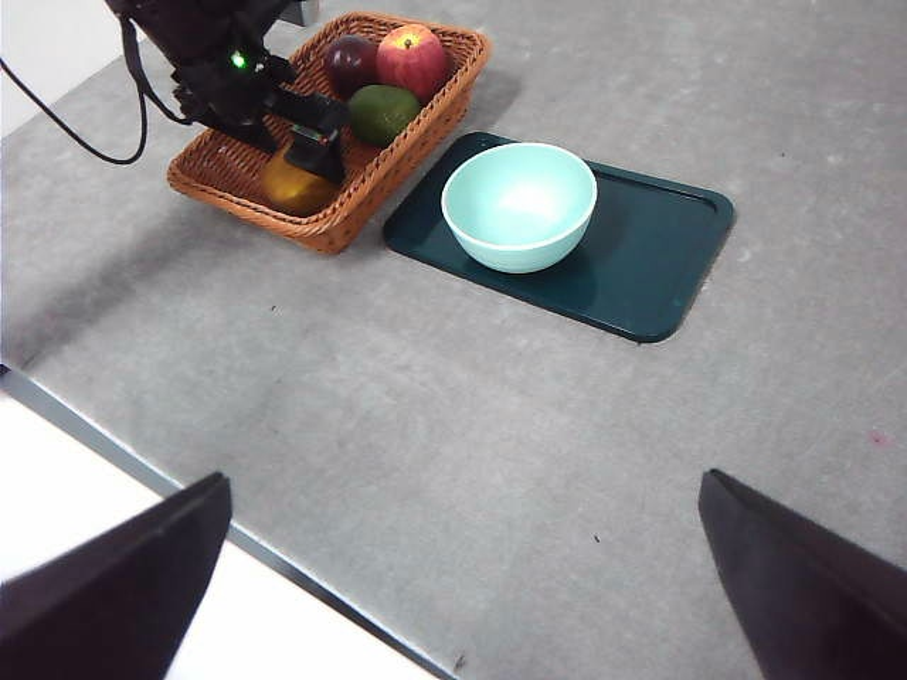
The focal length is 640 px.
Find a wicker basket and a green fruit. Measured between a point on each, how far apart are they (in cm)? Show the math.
Wicker basket: at (216, 170), depth ≈ 60.2 cm
Green fruit: at (383, 109), depth ≈ 58.5 cm
Offset across the image ≈ 16.7 cm
Depth offset = 60.2 - 58.5 = 1.7 cm
Straight-line distance = √(offset across the image² + depth offset²) = √(16.7² + 1.7²) = 16.8 cm
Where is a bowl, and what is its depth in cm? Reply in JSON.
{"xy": [517, 204], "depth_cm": 54.7}
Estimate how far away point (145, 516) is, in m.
0.103
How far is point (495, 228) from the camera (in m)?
0.542
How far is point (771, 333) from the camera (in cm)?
45.8
